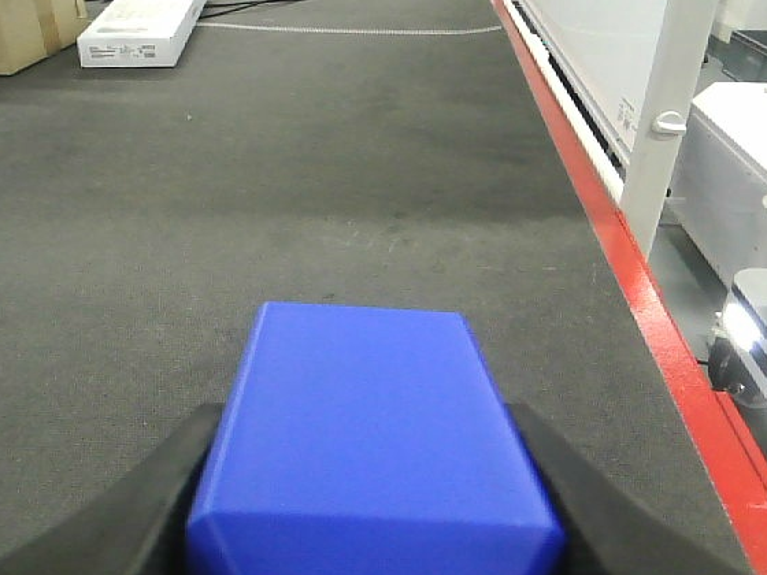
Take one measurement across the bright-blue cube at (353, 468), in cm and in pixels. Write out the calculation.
Physical span ≈ 4.5 cm
Endpoints: (206, 468), (533, 468)
Span in pixels = 533 − 206 = 327 px
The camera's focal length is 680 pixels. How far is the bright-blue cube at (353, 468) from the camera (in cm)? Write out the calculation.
Depth = focal length × physical span / span in pixels = 680 × 4.5 / 327 = 9.4 cm
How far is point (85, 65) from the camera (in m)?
1.029
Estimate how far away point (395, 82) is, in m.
0.994
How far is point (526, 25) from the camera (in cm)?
131.0
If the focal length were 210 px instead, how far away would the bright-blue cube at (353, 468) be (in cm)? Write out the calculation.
Depth = focal length × physical span / span in pixels = 210 × 4.5 / 327 = 2.9 cm
